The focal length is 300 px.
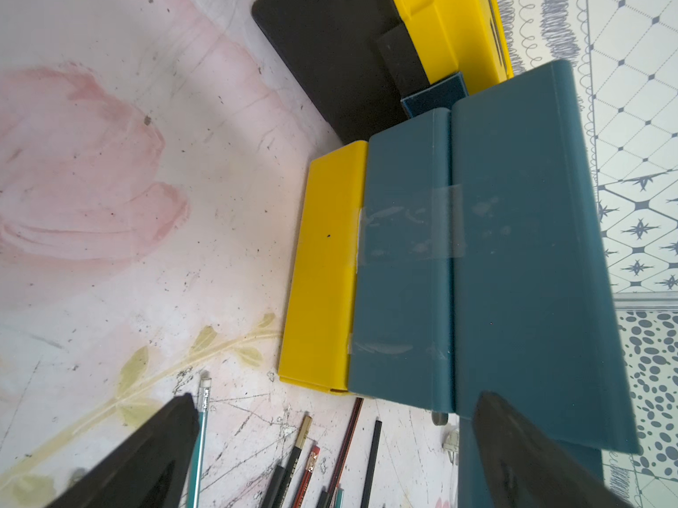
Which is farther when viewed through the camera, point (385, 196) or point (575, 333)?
point (385, 196)

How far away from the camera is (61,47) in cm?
16.7

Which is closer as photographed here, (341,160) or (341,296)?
(341,296)

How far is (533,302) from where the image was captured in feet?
0.53

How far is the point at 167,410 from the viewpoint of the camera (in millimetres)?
86

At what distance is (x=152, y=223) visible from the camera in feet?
0.65

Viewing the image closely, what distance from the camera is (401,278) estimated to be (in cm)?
21.1

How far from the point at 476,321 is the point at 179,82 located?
26.0 centimetres

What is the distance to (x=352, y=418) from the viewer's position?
340 mm

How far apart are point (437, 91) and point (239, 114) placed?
18.1cm

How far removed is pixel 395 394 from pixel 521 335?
81 mm

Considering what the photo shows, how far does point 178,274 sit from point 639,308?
3.280ft

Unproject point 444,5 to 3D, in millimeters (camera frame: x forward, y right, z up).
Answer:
(224, 81, 179)

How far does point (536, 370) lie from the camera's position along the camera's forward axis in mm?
153

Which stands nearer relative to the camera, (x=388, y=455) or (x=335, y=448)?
(x=335, y=448)

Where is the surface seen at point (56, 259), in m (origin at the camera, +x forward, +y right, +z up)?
(0.159, -0.152, -0.003)

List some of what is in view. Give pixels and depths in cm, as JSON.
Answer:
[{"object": "yellow lowest drawer", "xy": [326, 271], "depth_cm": 25.7}]

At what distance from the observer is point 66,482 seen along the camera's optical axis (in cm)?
15.5
